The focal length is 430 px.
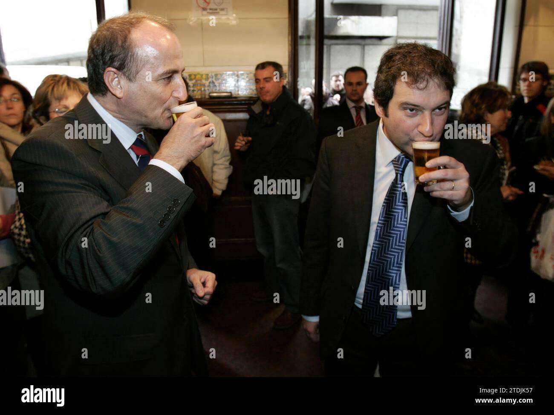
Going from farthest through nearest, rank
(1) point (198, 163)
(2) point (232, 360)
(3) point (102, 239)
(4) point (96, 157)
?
(1) point (198, 163)
(2) point (232, 360)
(4) point (96, 157)
(3) point (102, 239)

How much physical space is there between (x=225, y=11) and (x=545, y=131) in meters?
3.15

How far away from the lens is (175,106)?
4.66 ft

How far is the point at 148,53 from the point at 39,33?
388cm

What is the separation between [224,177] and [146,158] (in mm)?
2511

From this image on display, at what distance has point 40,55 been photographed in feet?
14.5

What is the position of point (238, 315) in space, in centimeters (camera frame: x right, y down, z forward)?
(-34, 94, 374)

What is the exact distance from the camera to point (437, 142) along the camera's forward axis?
1343 millimetres

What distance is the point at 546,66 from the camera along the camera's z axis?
4.10 metres

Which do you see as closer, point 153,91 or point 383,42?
point 153,91

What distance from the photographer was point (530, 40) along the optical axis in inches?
198

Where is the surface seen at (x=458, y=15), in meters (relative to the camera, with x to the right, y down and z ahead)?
(2.12, -2.25, 5.01)

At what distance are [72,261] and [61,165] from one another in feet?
0.92

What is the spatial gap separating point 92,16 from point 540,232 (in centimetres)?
443

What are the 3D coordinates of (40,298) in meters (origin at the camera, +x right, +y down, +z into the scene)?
(-1.29, 0.50, 2.35)

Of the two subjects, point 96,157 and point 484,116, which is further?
point 484,116

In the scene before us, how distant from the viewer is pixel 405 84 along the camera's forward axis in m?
1.48

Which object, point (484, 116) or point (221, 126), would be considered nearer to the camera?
point (484, 116)

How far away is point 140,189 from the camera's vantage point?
112 centimetres

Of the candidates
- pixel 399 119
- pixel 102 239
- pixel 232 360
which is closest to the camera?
pixel 102 239

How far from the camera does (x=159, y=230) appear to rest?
111 centimetres

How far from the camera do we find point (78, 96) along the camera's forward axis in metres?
2.68

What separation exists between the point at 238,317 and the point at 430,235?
2470 mm
